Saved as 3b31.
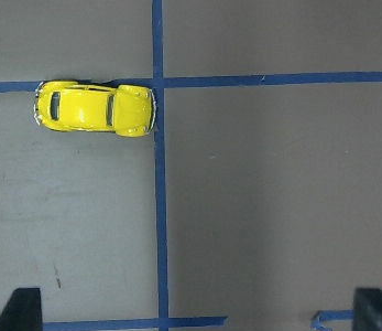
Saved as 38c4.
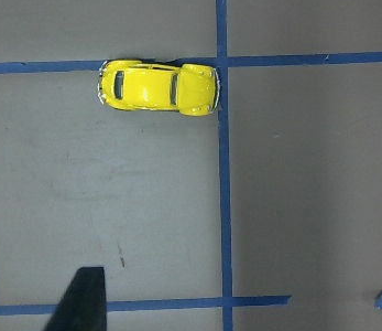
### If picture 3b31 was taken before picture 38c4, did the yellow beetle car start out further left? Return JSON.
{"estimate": "yes"}

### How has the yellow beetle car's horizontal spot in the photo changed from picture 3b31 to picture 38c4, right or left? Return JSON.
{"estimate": "right"}

